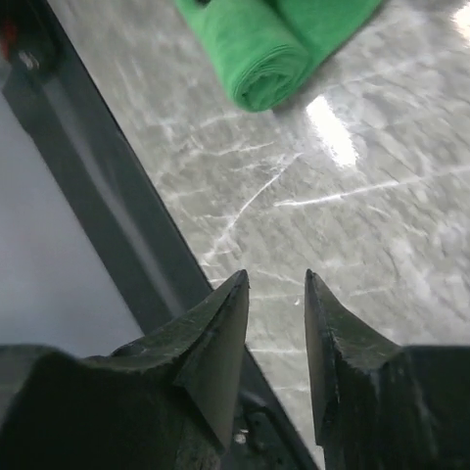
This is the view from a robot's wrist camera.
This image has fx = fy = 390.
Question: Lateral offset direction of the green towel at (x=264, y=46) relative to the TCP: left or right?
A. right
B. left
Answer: B

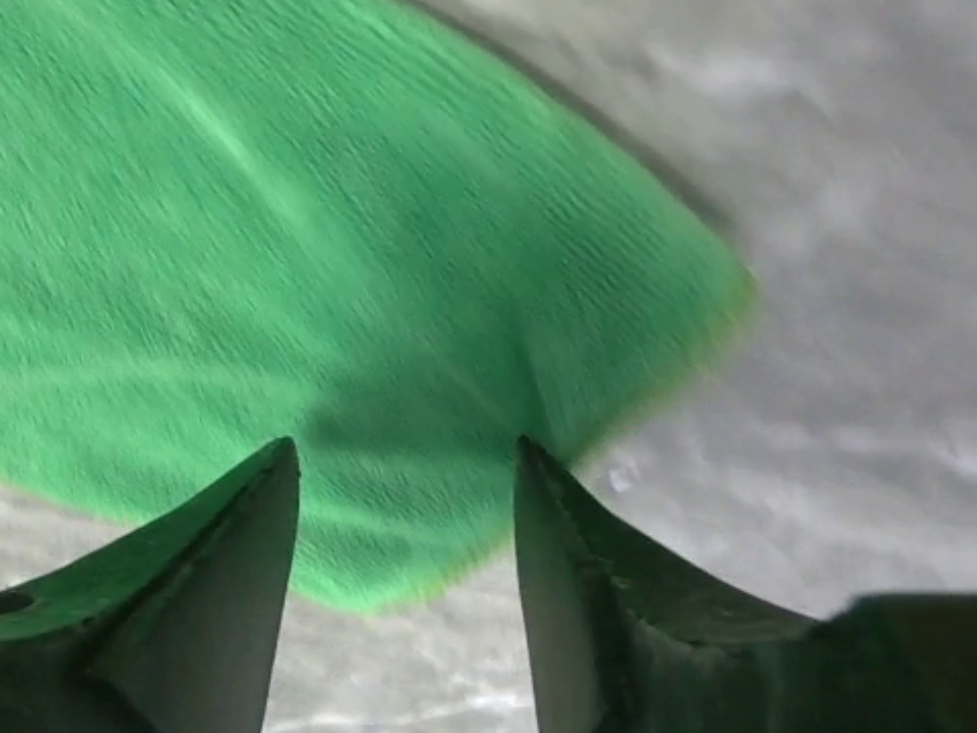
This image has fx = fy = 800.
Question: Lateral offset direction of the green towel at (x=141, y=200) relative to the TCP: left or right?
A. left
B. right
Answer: A

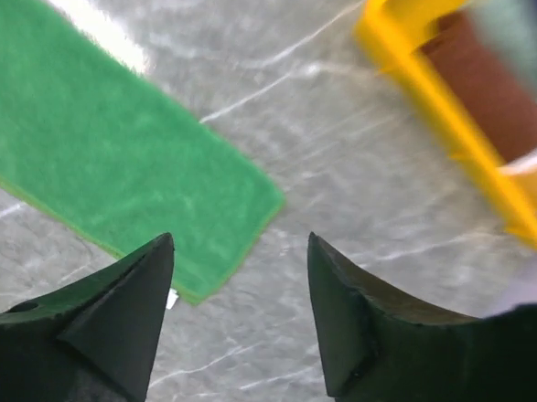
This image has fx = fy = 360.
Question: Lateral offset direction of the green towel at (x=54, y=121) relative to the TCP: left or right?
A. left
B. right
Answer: A

